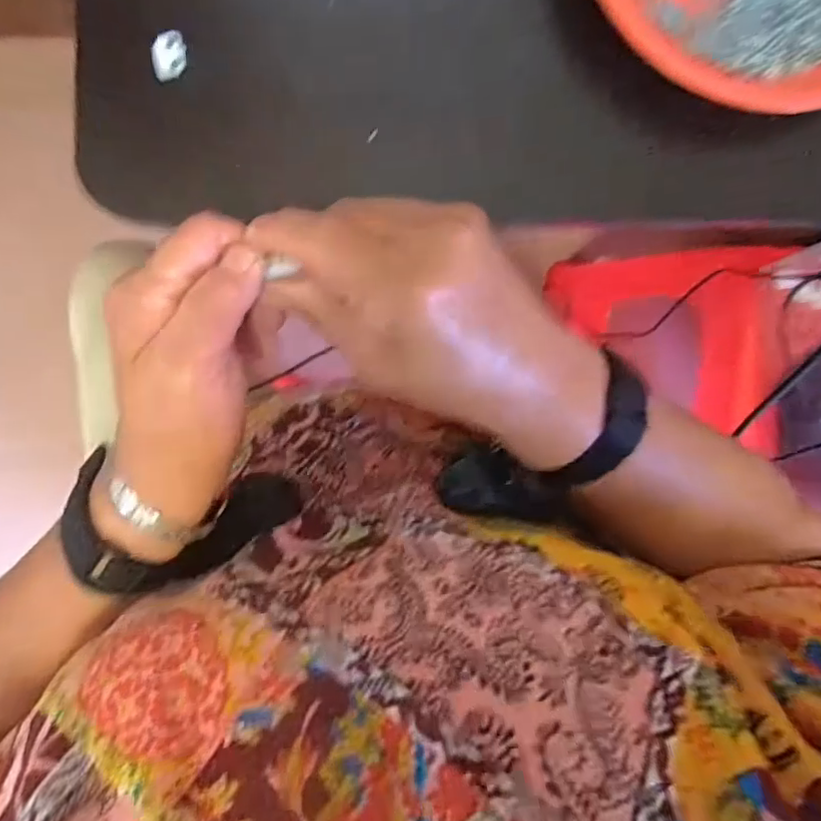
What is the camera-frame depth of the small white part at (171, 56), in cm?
28.6
